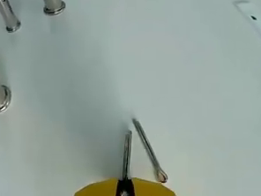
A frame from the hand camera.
Operator: quick q: the cotter pin at (127, 153) under 6 centimetres from the cam?
A. No
B. Yes
Robot: A
Operator: Tell me the distance from the camera to pixel (231, 9).
A. 5 centimetres
B. 3 centimetres
C. 23 centimetres
D. 11 centimetres
Robot: C
Operator: From where this photo was taken, how far away is pixel (257, 140)?
A. 29 centimetres
B. 56 centimetres
C. 8 centimetres
D. 15 centimetres
Robot: D
Operator: distance from camera to pixel (212, 153)?
A. 9 centimetres
B. 14 centimetres
Robot: B
Operator: Checking: how far is pixel (117, 30) from my camera right now?
A. 12 centimetres
B. 18 centimetres
C. 27 centimetres
D. 40 centimetres
Robot: B
Operator: Pixel (258, 150) is it farther from camera than pixel (183, 25)?
A. Yes
B. No
Robot: B
